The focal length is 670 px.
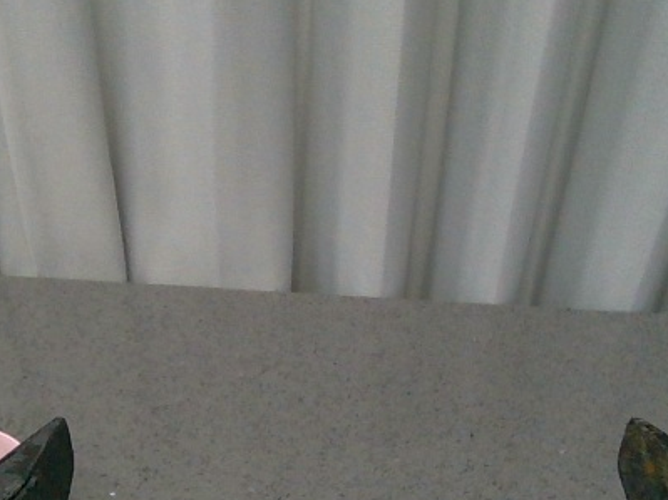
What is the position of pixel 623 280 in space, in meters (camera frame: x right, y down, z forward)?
(0.292, 0.031, 0.699)

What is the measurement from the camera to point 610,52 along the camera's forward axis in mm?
636

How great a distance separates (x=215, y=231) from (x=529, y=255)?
33.1 centimetres

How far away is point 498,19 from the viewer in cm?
60.3

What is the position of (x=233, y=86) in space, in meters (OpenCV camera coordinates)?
(-0.089, -0.145, 0.592)

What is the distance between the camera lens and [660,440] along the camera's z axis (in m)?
0.095

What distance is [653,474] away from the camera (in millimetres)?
94

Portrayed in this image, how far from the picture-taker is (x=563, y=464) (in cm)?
49.6

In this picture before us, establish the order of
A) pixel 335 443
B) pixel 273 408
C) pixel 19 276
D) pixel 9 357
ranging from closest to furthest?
pixel 335 443
pixel 273 408
pixel 9 357
pixel 19 276

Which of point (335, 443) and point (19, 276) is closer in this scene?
point (335, 443)

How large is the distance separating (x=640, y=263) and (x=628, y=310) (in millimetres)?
55

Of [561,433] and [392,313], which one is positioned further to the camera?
[392,313]

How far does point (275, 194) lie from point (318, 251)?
3.44 inches

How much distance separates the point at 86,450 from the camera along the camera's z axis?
0.476 metres

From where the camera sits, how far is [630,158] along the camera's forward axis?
25.43 inches

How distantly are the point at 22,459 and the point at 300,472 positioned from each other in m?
0.412

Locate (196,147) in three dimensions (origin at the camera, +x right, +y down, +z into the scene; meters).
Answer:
(-0.130, -0.096, 0.626)

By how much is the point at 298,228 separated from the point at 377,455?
0.947 ft

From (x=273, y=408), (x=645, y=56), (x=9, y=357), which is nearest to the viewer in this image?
(x=273, y=408)

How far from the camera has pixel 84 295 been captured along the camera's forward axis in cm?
66.2

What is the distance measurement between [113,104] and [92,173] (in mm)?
68

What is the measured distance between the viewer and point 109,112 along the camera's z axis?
63.0 cm

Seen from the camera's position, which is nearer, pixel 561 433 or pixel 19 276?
pixel 561 433
